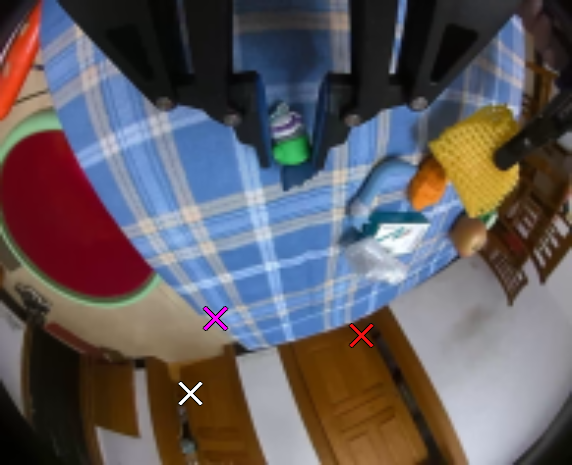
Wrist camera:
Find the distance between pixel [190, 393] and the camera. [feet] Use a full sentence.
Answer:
Pixel [190, 393] is at a depth of 5.2 feet.
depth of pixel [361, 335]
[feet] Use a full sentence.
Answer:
Measured from the camera, pixel [361, 335] is 6.2 feet away.
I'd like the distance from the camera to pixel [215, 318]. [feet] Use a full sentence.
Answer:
The z-distance from the camera to pixel [215, 318] is 0.8 feet.
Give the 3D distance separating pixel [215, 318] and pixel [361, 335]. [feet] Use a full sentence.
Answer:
As the crow flies, pixel [215, 318] to pixel [361, 335] is 6.8 feet.
